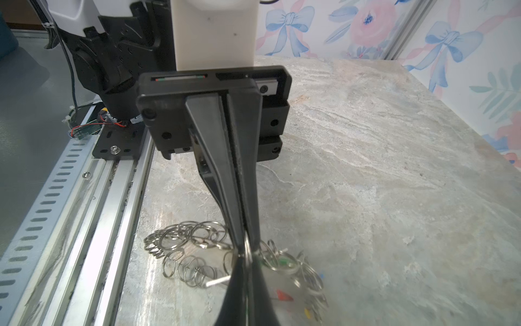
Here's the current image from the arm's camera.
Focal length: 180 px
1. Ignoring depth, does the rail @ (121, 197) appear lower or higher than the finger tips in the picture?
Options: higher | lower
higher
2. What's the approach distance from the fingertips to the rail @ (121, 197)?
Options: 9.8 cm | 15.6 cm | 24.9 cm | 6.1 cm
15.6 cm
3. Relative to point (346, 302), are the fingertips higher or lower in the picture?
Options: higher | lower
higher
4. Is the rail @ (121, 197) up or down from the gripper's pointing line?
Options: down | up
down
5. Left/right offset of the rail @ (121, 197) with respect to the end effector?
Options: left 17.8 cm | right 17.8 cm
left 17.8 cm
